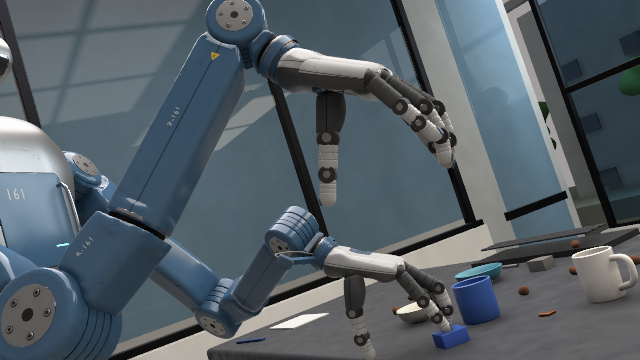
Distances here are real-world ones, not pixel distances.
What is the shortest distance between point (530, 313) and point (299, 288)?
2244 mm

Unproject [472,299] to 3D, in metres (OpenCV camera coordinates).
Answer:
(0.284, 0.223, 1.125)

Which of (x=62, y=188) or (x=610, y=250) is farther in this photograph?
(x=62, y=188)

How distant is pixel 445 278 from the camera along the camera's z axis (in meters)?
1.844

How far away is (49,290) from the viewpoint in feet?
2.206

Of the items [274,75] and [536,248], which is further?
[536,248]

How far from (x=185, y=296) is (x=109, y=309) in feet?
2.364

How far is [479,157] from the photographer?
497.1 centimetres

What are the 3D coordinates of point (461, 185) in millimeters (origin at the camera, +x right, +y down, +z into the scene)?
(929, 36, 3965)

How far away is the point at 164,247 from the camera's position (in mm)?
734

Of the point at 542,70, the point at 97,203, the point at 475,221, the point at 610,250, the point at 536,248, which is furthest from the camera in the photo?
the point at 542,70

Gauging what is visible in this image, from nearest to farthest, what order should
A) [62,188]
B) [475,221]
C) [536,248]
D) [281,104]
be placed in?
[62,188], [536,248], [281,104], [475,221]

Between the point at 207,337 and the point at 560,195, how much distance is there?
2.808 metres

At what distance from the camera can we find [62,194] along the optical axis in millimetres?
1202

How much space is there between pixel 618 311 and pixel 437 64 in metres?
4.243

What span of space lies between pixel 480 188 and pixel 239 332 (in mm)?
2621

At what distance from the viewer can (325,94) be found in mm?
803

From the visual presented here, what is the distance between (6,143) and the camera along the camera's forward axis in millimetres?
1106

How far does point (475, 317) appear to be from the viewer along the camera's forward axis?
112.6 centimetres

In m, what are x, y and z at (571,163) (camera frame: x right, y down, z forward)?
(2.802, -0.184, 6.732)

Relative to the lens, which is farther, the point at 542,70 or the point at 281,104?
the point at 542,70

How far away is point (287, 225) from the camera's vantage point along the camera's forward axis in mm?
1104

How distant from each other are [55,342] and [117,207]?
0.528ft
